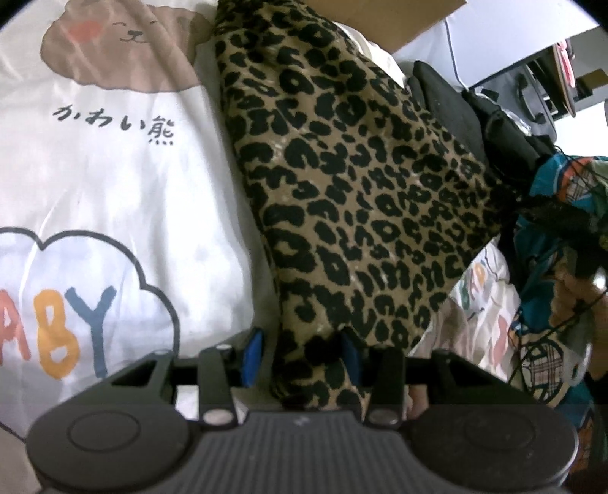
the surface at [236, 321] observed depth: 5 in.
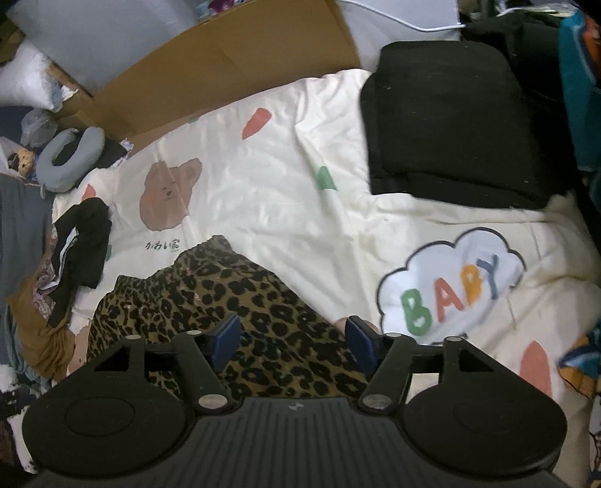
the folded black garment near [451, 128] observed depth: 11 in.
